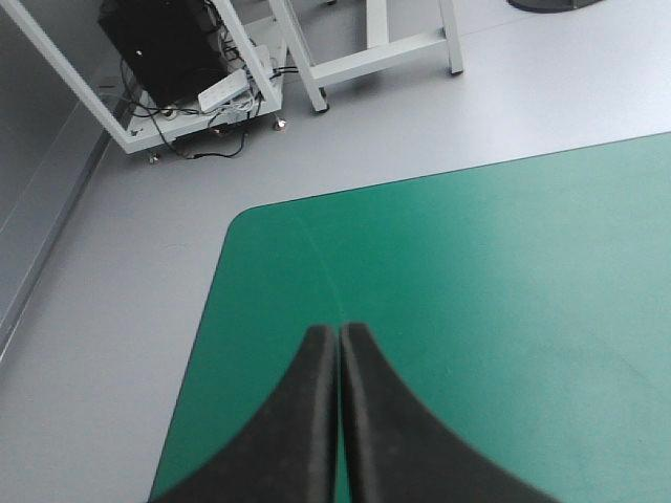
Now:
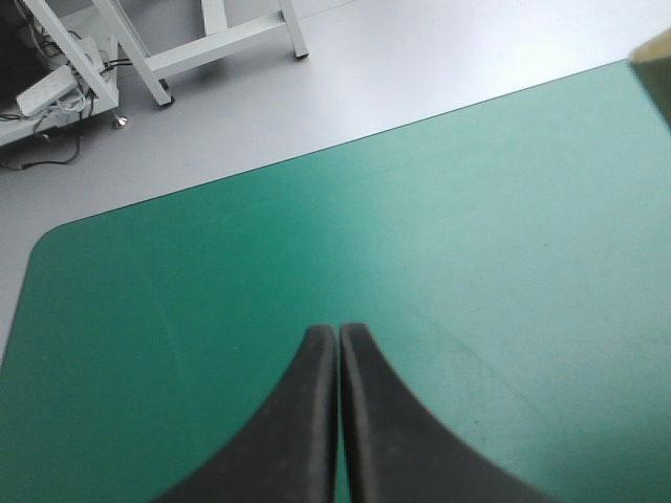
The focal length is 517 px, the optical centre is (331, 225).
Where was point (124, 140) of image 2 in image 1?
[282, 141]
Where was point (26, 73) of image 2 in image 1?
[209, 75]
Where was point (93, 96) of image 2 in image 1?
[261, 99]
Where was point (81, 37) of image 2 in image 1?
[257, 44]
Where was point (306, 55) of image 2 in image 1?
[461, 72]
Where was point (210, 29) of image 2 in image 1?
[371, 43]
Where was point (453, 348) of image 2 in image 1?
[619, 368]
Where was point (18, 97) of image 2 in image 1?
[199, 95]
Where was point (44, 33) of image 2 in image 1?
[227, 38]
